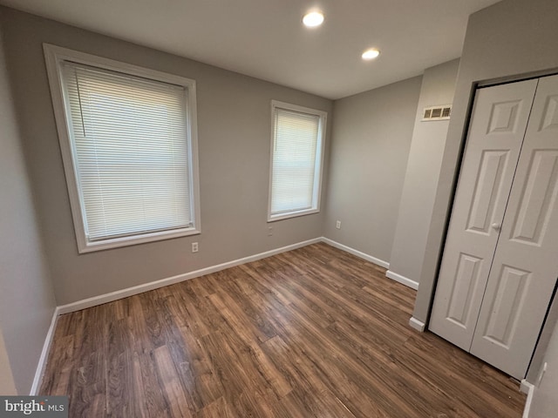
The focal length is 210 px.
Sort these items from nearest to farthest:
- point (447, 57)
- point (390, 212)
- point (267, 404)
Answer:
point (267, 404) → point (447, 57) → point (390, 212)

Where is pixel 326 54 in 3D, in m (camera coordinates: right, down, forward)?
(0.46, -1.50, 2.06)

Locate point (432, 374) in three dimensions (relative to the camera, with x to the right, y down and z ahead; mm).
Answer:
(1124, 1220, 1564)

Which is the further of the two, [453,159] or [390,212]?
[390,212]

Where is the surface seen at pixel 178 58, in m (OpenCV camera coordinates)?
(-1.03, -1.54, 2.18)

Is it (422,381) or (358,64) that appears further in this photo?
(358,64)

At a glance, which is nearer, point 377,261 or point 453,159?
point 453,159

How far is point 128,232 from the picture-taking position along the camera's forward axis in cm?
222

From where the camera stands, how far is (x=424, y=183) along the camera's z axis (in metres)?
2.46

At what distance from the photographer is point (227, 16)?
61.6 inches

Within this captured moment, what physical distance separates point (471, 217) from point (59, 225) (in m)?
3.41

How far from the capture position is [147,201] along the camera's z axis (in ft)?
7.52

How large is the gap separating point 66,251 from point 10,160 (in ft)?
2.97

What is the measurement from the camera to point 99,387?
4.53 feet

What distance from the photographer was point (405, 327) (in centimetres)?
200

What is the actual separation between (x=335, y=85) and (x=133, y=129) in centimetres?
250

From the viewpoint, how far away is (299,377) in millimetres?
1497

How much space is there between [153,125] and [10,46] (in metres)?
0.96

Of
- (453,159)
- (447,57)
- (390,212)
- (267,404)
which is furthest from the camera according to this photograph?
(390,212)

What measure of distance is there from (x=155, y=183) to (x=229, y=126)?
3.53ft

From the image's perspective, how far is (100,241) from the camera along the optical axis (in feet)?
6.82

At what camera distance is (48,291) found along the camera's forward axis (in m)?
1.78

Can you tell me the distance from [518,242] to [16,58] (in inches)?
149
